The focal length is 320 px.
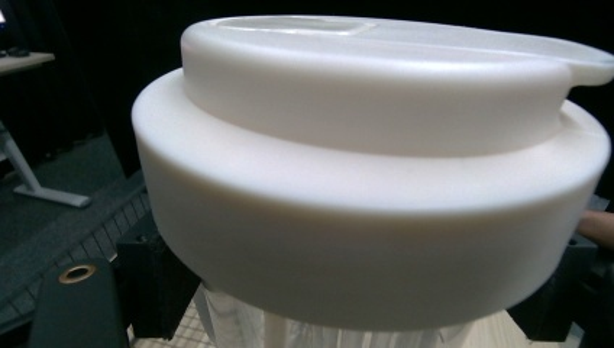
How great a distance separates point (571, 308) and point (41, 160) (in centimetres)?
272.3

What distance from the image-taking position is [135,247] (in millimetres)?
68

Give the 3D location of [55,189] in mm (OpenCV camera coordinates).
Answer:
(-1465, 87, 1815)

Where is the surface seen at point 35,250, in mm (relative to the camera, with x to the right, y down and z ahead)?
(-1220, 340, 1400)

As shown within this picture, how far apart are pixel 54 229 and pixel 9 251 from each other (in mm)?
173

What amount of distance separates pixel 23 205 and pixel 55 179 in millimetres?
259

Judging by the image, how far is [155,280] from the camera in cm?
7.0

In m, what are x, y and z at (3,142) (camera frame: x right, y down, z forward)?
(-1.514, -0.157, 1.558)

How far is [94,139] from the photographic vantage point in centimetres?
236.3

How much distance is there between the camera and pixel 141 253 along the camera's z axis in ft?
0.223

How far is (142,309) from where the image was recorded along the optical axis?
0.074 metres

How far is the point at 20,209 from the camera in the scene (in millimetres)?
1656

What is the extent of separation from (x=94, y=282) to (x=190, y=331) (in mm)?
373

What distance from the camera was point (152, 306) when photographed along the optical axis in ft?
0.240

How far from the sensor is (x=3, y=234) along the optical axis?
1502mm

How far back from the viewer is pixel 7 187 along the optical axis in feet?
6.010
